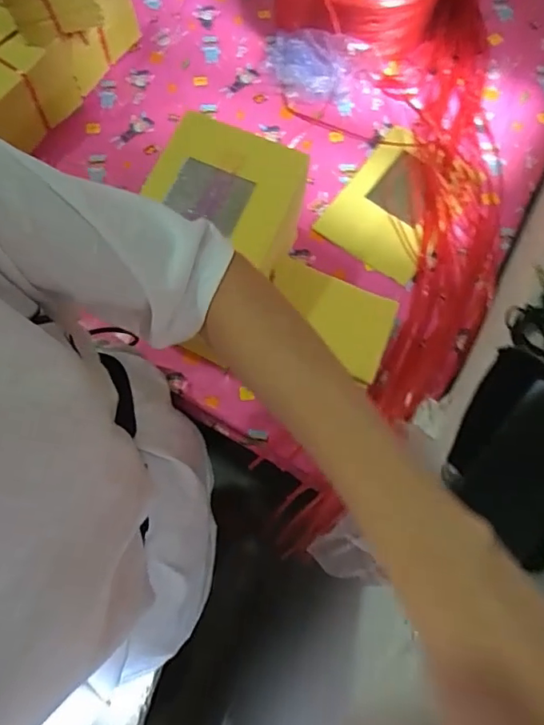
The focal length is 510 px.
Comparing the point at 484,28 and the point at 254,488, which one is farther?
the point at 254,488

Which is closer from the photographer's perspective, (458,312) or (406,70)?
(458,312)

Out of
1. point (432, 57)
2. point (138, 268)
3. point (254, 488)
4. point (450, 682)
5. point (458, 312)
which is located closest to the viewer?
point (450, 682)

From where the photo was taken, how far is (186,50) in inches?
33.28

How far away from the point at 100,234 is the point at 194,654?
1.18m

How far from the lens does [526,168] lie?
0.79 m

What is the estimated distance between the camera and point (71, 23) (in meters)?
0.67

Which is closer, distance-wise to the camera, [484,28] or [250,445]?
[250,445]

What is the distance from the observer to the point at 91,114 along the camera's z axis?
0.80 meters

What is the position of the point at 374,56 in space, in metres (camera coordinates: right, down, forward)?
(0.162, -0.488, 0.788)

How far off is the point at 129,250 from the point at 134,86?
2.244ft

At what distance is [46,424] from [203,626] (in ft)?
3.75

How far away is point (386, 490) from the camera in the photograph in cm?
26.2

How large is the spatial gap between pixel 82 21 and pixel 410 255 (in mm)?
577

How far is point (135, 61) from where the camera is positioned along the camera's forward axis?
83.8 cm

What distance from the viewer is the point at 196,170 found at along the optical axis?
22.24 inches

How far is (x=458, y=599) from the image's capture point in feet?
0.77

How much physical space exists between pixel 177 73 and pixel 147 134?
0.428ft

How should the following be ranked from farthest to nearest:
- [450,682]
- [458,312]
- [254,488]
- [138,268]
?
[254,488], [458,312], [138,268], [450,682]

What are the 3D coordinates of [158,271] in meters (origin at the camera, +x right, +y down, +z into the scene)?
(-0.067, -0.054, 0.289)

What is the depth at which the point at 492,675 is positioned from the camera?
21.9 centimetres

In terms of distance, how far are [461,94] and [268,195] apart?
43.8cm

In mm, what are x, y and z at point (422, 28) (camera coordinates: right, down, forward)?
(247, -557, 827)
